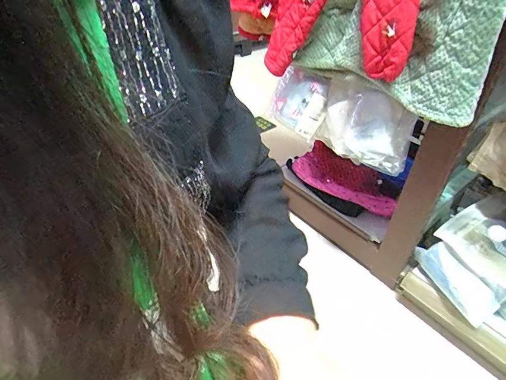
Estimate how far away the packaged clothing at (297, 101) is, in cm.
89.5
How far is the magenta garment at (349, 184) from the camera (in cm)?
113.7
